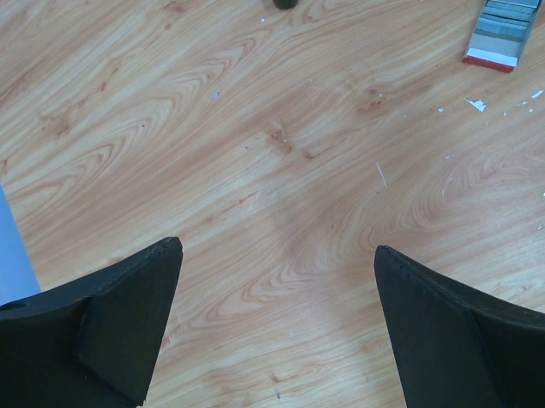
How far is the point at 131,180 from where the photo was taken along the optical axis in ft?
1.165

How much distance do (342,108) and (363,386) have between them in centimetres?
24.3

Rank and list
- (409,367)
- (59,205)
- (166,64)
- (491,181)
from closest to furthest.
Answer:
1. (409,367)
2. (491,181)
3. (166,64)
4. (59,205)

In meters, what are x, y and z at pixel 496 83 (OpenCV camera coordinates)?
(0.180, -0.097, 0.266)

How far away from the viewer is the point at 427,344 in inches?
3.71

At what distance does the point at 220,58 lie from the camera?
332mm

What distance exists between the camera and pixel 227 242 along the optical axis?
0.324 meters

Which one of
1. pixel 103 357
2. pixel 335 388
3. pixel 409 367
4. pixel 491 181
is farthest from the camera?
pixel 335 388

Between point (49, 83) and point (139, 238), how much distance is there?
21.5 cm

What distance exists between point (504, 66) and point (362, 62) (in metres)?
0.110

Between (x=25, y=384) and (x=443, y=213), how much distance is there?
0.283m

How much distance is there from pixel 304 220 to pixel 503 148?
17.1 cm

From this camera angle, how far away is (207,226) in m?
0.330

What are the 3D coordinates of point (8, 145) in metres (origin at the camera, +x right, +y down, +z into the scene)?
(-0.316, -0.069, 0.403)

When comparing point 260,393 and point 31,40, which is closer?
point 260,393

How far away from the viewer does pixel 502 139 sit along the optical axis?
264 mm

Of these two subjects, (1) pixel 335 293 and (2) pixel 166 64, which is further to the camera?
(2) pixel 166 64

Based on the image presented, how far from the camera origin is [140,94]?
0.355m

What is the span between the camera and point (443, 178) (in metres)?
0.275

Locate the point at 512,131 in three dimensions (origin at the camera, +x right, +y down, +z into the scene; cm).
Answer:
(19.1, -5.8, 26.2)

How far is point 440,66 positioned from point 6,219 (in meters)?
0.492

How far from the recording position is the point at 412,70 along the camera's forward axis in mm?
284
